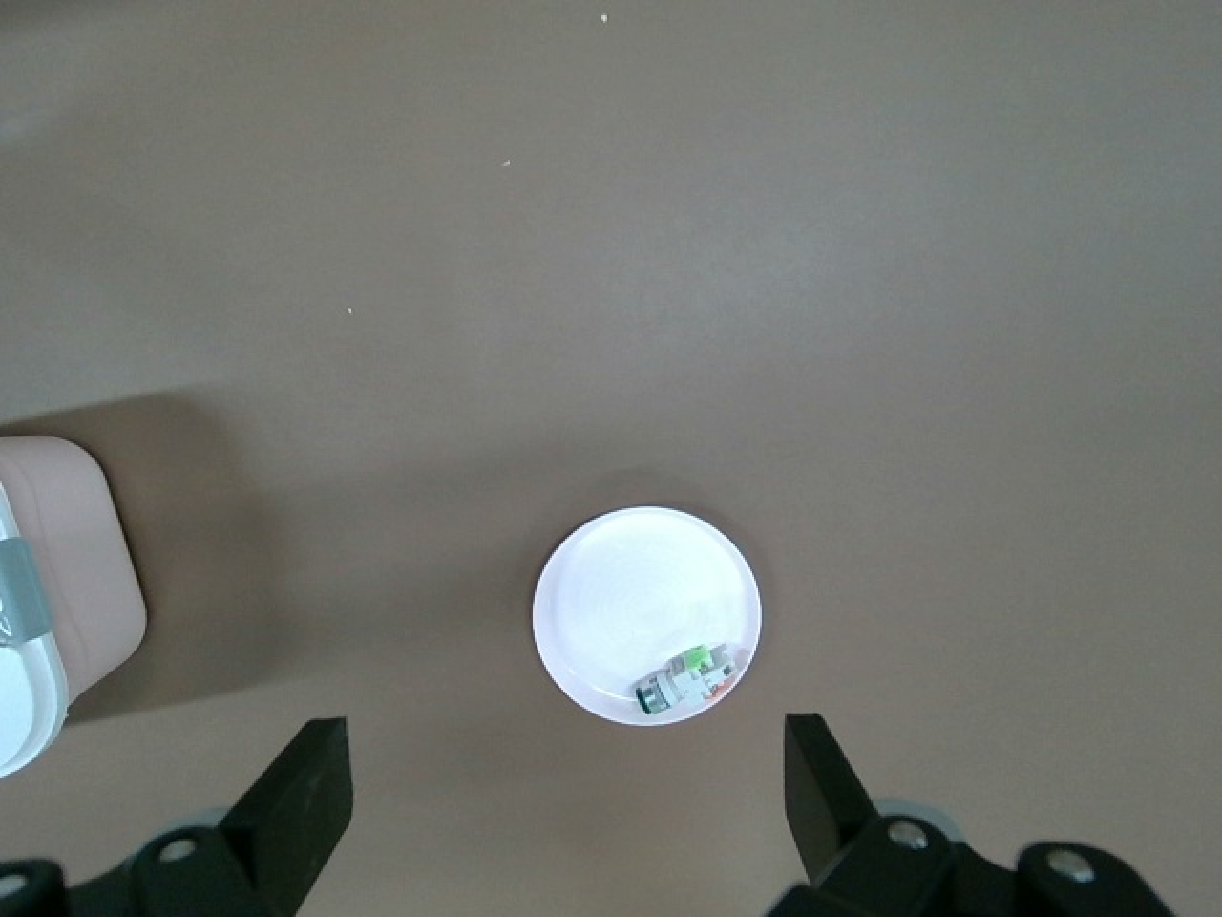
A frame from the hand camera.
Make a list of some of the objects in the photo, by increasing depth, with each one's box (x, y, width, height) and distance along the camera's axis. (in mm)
white plastic container: [0, 437, 147, 341]; 518 mm
white round plate: [533, 506, 229, 220]; 608 mm

